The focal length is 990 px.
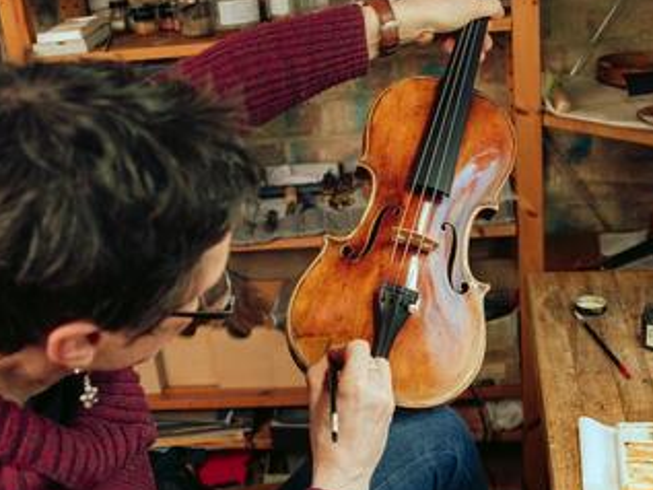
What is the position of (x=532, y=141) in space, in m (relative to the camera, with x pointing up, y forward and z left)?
(0.22, 2.09, -0.44)

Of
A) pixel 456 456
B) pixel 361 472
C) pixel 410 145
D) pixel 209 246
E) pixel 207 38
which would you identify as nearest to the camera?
pixel 209 246

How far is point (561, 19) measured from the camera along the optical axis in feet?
7.79

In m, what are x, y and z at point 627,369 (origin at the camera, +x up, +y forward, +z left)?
(-0.18, 1.37, -0.43)

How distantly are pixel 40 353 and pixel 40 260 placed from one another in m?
0.15

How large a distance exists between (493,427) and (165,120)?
1.75 m

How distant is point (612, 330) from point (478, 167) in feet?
1.16

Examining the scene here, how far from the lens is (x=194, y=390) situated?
7.98 ft

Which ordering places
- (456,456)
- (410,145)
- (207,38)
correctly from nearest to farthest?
(456,456) < (410,145) < (207,38)

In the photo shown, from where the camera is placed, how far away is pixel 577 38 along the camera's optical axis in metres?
2.38

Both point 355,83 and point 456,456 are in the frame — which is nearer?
point 456,456

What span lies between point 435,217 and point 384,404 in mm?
436

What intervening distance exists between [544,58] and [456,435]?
128cm

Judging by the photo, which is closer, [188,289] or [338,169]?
[188,289]

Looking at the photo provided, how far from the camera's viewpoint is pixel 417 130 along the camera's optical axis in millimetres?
1656

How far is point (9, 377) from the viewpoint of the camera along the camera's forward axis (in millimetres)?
943

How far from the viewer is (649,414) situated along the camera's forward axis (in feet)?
4.12

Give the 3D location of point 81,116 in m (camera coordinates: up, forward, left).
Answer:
(0.10, 0.80, 0.19)

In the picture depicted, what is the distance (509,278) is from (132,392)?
1.69m

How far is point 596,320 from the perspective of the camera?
1532 mm

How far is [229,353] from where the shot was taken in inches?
93.1

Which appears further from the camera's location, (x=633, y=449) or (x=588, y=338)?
(x=588, y=338)

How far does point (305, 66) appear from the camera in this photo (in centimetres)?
153
